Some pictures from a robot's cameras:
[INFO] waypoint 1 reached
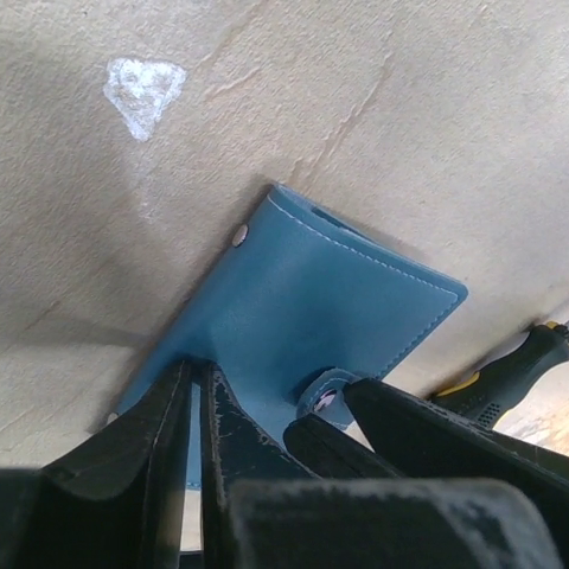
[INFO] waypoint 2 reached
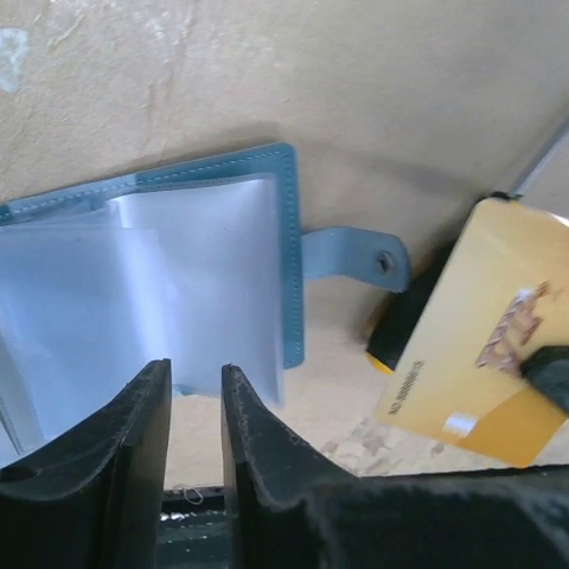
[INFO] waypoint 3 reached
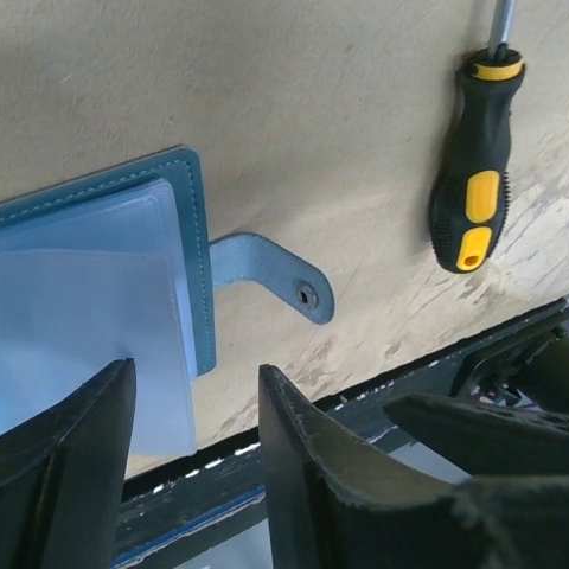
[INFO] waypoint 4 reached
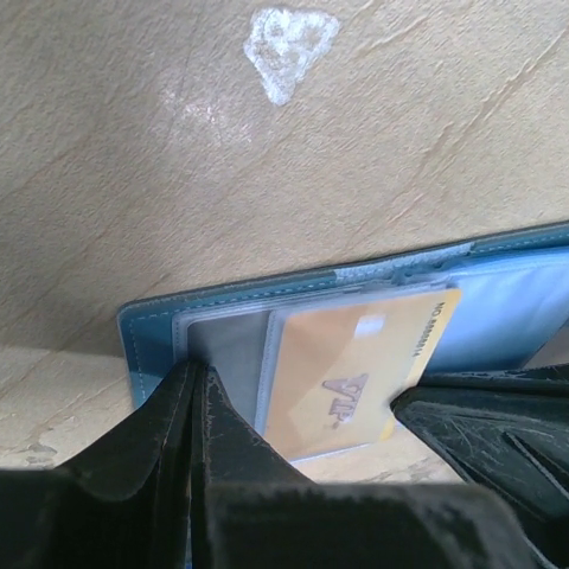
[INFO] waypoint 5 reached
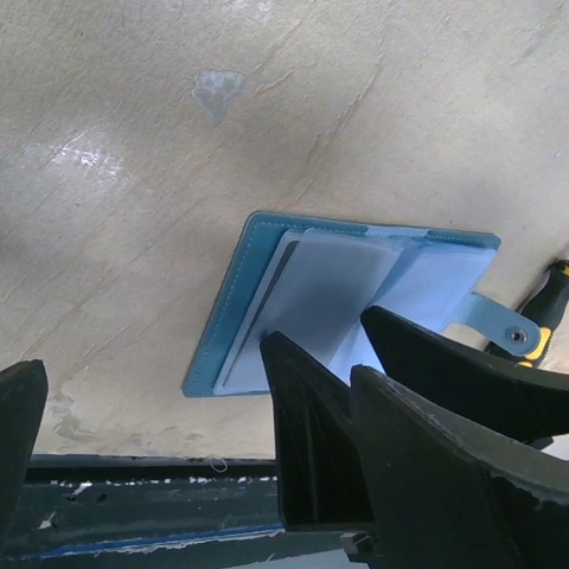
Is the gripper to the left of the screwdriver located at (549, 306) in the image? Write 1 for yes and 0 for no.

1

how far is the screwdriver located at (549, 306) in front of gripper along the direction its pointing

Around 12.2 centimeters

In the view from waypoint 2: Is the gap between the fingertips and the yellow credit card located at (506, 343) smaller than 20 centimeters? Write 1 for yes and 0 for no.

1

